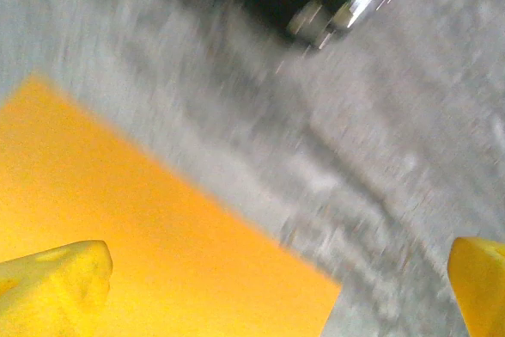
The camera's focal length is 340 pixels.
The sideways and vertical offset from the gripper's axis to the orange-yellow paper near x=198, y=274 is 1.5 in to the left and 2.6 in down.
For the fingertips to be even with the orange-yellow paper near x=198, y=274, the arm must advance 2.0 in.
